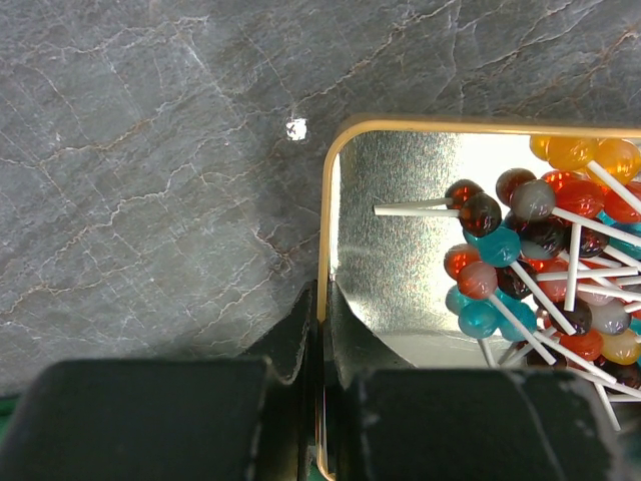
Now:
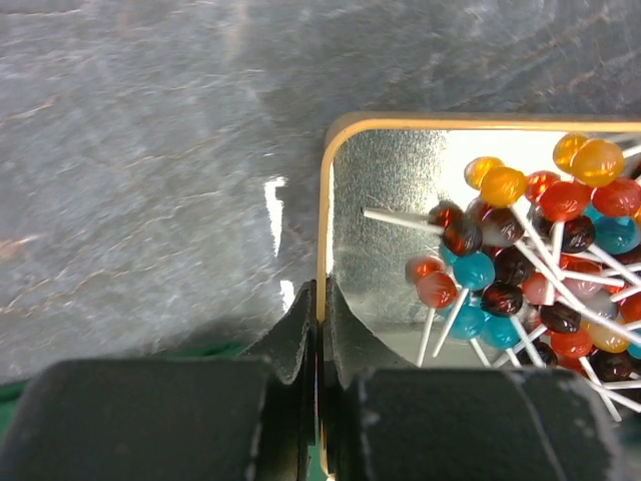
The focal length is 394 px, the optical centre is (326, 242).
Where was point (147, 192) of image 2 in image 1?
[76, 194]
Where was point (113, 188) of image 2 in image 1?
[33, 190]
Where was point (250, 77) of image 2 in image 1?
[191, 30]
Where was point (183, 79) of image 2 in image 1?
[98, 37]
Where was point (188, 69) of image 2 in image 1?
[103, 22]
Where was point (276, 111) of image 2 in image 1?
[232, 80]
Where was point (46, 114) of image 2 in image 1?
out of view
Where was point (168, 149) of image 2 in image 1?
[94, 137]
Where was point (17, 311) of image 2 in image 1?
out of view
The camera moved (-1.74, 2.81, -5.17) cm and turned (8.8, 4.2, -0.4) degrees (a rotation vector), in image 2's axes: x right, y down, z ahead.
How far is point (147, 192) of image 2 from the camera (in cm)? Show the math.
Same point in image 1: (76, 194)
Lens distortion: small
Corrected for the turn = (76, 194) rotated by (-8.8, -4.2, 0.4) degrees = (36, 252)
Shift in x = 36 - 147 = -111 px
Pixels from centre = 36 - 326 = -290 px
Depth = (focal length * move right - pixels from centre * move ahead) / shift = (394 * (-1.74) - (-290) * (-5.17)) / (-111) = (-685.56 - 1499.3) / (-111) = -2184.86 / (-111) = 19.7 cm
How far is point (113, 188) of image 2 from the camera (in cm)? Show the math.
Same point in image 1: (33, 190)
Lens distortion: small
Corrected for the turn = (33, 190) rotated by (-8.8, -4.2, 0.4) degrees = (-11, 247)
Shift in x = -11 - 113 = -124 px
Pixels from centre = -11 - 326 = -337 px
Depth = (focal length * move right - pixels from centre * move ahead) / shift = (394 * (-1.74) - (-337) * (-5.17)) / (-124) = (-685.56 - 1742.29) / (-124) = -2427.85 / (-124) = 19.6 cm
